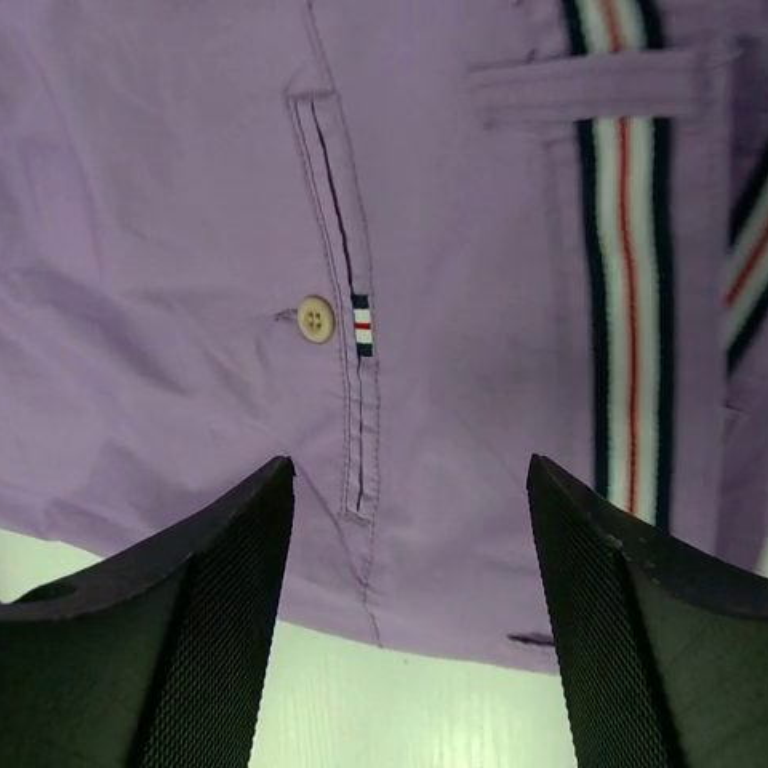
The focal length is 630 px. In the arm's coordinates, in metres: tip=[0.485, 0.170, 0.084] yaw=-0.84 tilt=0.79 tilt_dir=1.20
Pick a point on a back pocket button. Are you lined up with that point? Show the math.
Back pocket button: at (317, 319)
Spot straight below the gripper: (478, 424)
Error right in the picture: about -0.056 m
Error up in the picture: about 0.031 m
Picture right, in the arm's axes = (cos(yaw), sin(yaw)) = (cos(-0.84), sin(-0.84)) = (0.667, -0.745)
Picture up, in the arm's axes = (-sin(yaw), cos(yaw)) = (0.745, 0.667)
Move = error right * picture right + error up * picture up = -0.056 * (0.667, -0.745) + 0.031 * (0.745, 0.667) = (-0.014, 0.062) m
Goal = tip + move = (0.485, 0.170) + (-0.014, 0.062) = (0.471, 0.232) m
Length of the move = sqrt((-0.014)^2 + 0.062^2) = 0.064 m
Lined up (within 0.02 m)? 0.064 >= 0.02, so no
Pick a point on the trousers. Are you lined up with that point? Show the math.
Trousers: at (148, 240)
Spot straight below the gripper: (478, 424)
Error right in the picture: about -0.124 m
Error up in the picture: about 0.058 m
Picture right, in the arm's axes = (cos(yaw), sin(yaw)) = (cos(-0.84), sin(-0.84)) = (0.667, -0.745)
Picture up, in the arm's axes = (-sin(yaw), cos(yaw)) = (0.745, 0.667)
Move = error right * picture right + error up * picture up = -0.124 * (0.667, -0.745) + 0.058 * (0.745, 0.667) = (-0.039, 0.131) m
Goal = tip + move = (0.485, 0.170) + (-0.039, 0.131) = (0.446, 0.301) m
Length of the move = sqrt((-0.039)^2 + 0.131^2) = 0.137 m
Lined up (within 0.02 m)? 0.137 >= 0.02, so no
